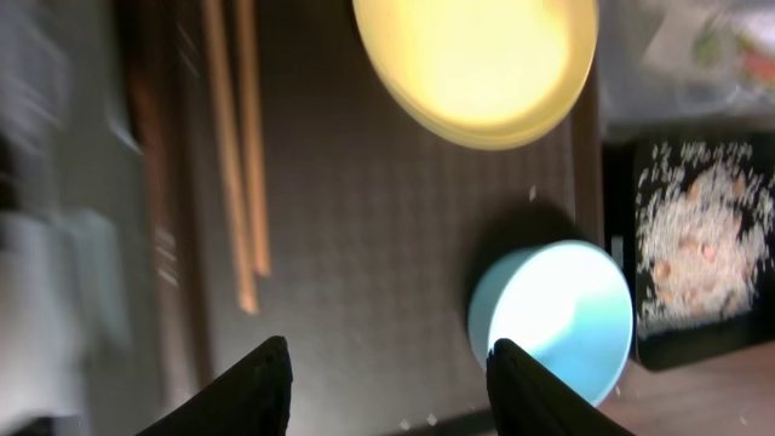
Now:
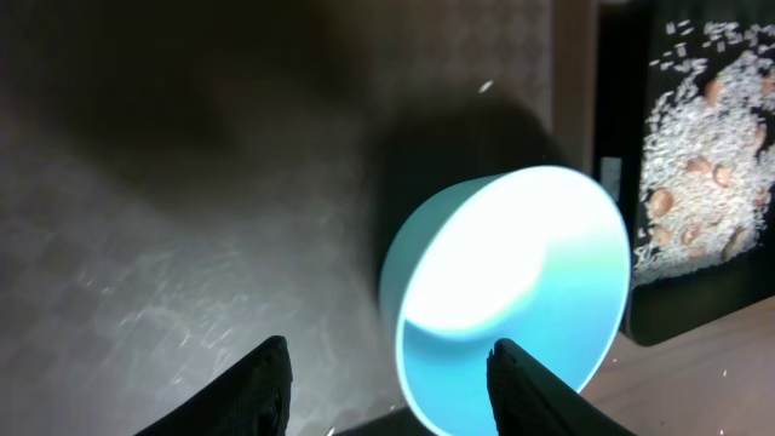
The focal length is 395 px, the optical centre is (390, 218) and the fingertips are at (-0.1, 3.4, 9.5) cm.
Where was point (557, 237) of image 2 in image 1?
[583, 291]
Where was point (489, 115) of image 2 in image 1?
[536, 212]
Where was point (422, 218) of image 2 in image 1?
[493, 273]
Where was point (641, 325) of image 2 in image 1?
[651, 360]
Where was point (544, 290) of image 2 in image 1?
[576, 328]
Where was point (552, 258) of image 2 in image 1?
[581, 306]
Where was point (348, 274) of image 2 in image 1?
[448, 309]
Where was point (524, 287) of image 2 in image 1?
[564, 326]
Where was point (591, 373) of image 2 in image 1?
[607, 388]
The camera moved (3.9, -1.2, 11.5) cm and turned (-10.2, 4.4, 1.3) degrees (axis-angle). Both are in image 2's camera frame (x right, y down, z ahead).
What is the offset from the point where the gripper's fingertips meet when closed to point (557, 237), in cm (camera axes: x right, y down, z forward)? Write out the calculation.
In image 1: (583, 291)
Lens distortion: small
With the camera's turn undone = (583, 291) rotated by (10.2, -4.4, -1.3) degrees = (545, 215)
Parallax in y = 215 - 237 = -22 px
Pixels from centre = 215 - 218 = -3 px
Depth = (focal length * move down - pixels from centre * move ahead) / parallax = (395 * (-1.2) - (-3) * 11.5) / (-22) = (-474 - (-34.5)) / (-22) = -439.5 / (-22) = 20.0 cm
Right of the camera = (x - centre x) * depth / focal length = (557 - 390) * 20.0 / 395 = 8.5 cm
Down from the camera = (y - centre y) * depth / focal length = (237 - 218) * 20.0 / 395 = 1.0 cm
Offset = (right, down, depth) - fingertips = (8.5, 1.0, 20.0) - (-0.1, 3.4, 9.5) = (8.6, -2.4, 10.5) cm
Would the fingertips close on that exact spot? no
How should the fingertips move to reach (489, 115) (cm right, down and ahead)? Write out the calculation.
In image 1: (536, 212)
Lens distortion: small
With the camera's turn undone = (536, 212) rotated by (10.2, -4.4, -1.3) degrees = (504, 139)
Parallax in y = 139 - 115 = 24 px
Pixels from centre = 139 - 218 = -79 px
Depth = (focal length * move down - pixels from centre * move ahead) / parallax = (395 * (-1.2) - (-79) * 11.5) / 24 = (-474 - (-908.5)) / 24 = 434.5 / 24 = 18.1 cm
Right of the camera = (x - centre x) * depth / focal length = (489 - 390) * 18.1 / 395 = 4.5 cm
Down from the camera = (y - centre y) * depth / focal length = (115 - 218) * 18.1 / 395 = -4.7 cm
Offset = (right, down, depth) - fingertips = (4.5, -4.7, 18.1) - (-0.1, 3.4, 9.5) = (4.6, -8.1, 8.6) cm
Would the fingertips close on that exact spot? no
